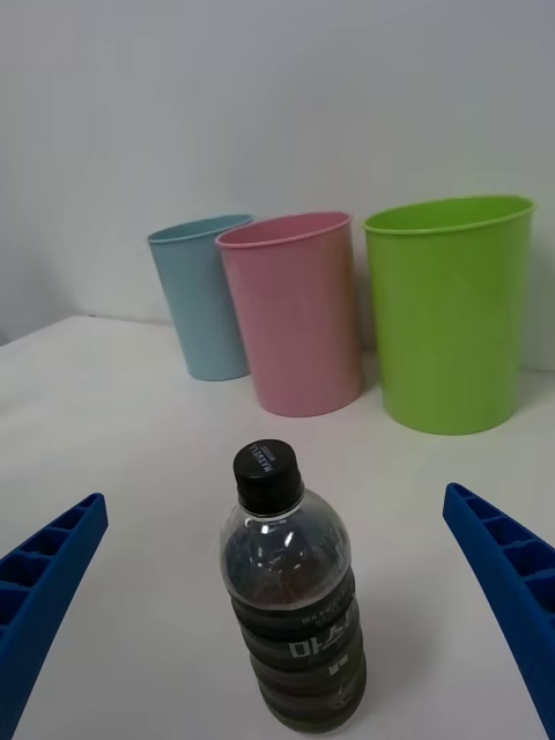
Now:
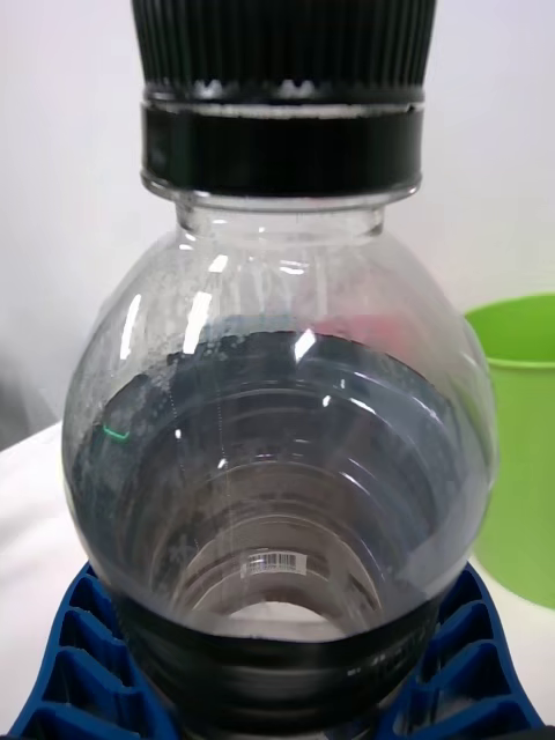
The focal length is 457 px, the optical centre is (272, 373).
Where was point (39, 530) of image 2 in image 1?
[22, 417]
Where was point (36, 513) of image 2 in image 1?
[17, 407]
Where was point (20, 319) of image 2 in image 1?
out of view
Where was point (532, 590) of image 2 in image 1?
[427, 429]
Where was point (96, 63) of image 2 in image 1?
out of view
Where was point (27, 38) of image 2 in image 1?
out of view
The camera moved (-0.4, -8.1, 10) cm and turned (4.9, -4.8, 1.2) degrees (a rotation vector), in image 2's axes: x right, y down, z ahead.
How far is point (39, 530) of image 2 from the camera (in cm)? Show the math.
Match in image 1: (22, 417)
Lens distortion: small
With the camera's turn undone = (22, 417) rotated by (-4.9, 4.8, -1.2) degrees = (68, 459)
Parallax in y = 459 − 530 = -71 px
Pixels from centre = 459 − 373 = 86 px
Depth = (focal length × move down − pixels from centre × move ahead) ÷ parallax = (457 × (-8.1) − 86 × 10) ÷ (-71) = (-3701.7 − 860) ÷ (-71) = -4561.7 ÷ (-71) = 64.2 cm
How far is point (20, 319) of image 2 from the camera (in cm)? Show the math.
Match in image 1: out of view, so can't triangulate
Depth by eye ≈ 130.1 cm
